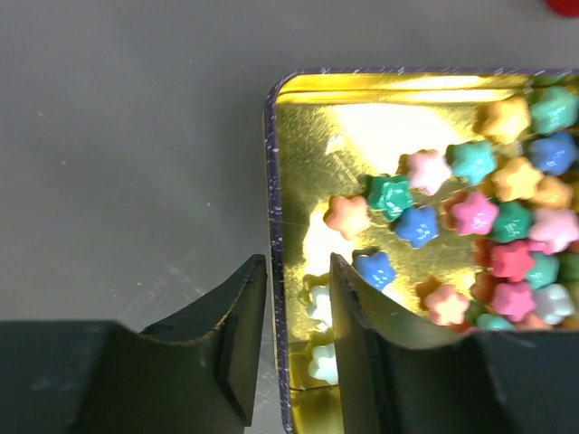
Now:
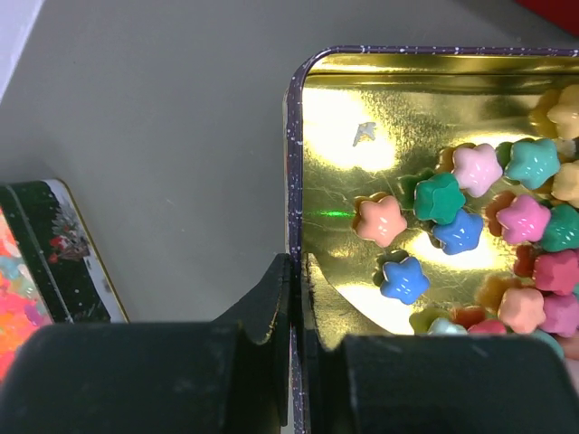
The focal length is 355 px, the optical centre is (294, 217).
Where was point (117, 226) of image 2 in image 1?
out of view
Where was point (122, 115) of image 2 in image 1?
out of view
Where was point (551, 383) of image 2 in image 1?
on the gripper
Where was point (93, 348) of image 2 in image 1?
on the gripper
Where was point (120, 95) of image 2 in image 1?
out of view
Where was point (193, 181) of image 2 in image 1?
[89, 89]
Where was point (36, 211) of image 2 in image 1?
out of view
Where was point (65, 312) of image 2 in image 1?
out of view
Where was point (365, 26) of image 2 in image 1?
out of view
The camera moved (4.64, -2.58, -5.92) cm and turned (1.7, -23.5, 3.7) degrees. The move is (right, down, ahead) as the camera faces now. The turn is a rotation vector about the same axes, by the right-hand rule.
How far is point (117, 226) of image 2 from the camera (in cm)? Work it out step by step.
Same point in image 1: out of view, so can't triangulate
Estimated depth ~ 28.1 cm
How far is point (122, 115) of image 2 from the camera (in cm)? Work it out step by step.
Same point in image 1: out of view, so can't triangulate
Estimated depth ~ 26.2 cm
